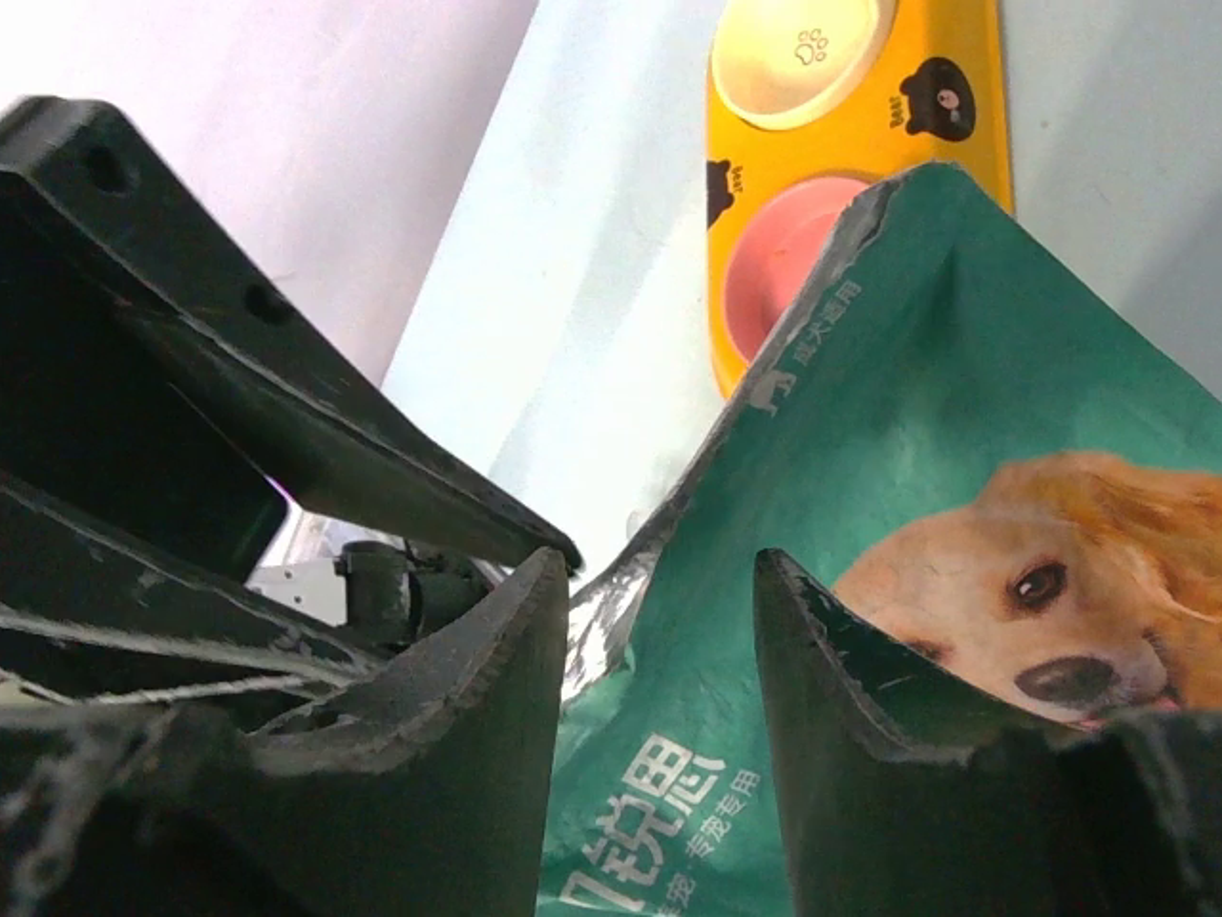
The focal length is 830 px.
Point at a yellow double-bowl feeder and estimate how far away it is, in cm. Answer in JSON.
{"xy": [854, 85], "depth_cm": 49.4}
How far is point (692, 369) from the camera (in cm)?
60.5
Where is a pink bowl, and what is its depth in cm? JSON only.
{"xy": [776, 253], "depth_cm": 53.9}
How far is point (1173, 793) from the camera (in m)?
0.03
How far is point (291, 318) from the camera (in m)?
0.16
